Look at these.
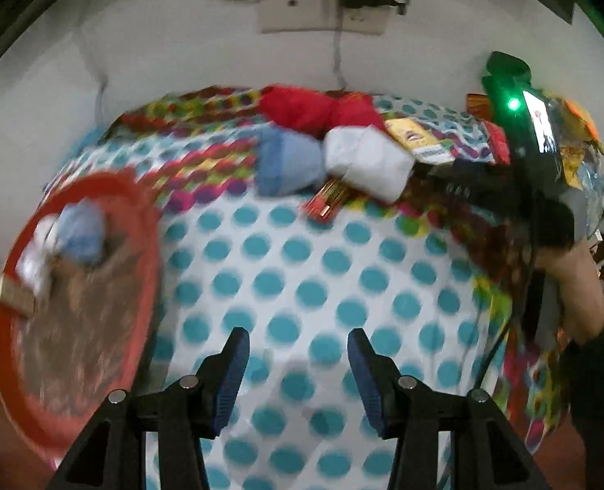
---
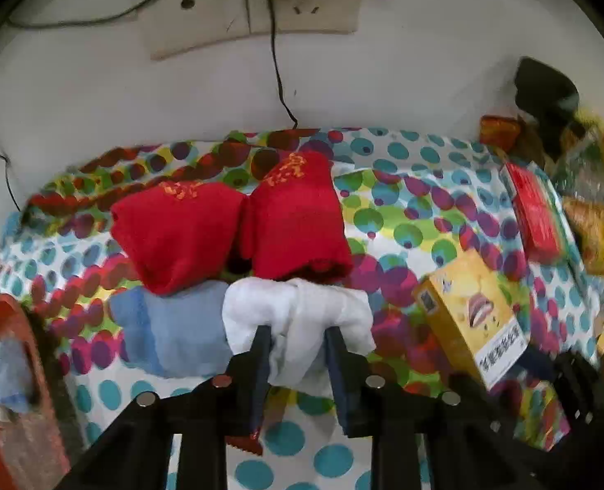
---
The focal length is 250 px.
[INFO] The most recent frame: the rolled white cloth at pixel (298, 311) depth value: 11.2cm
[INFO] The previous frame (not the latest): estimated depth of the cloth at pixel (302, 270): 20.0cm
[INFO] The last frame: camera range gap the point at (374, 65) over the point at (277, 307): 7.0cm
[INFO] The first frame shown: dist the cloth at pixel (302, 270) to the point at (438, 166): 15.0cm
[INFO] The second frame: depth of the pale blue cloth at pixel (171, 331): 11.2cm
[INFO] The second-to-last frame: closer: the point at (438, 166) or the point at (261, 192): The point at (438, 166)
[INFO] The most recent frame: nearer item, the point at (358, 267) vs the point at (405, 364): The point at (405, 364)
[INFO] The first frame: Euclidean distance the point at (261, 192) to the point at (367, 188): 9.6cm
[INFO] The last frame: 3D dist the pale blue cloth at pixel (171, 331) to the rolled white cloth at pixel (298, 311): 6.8cm
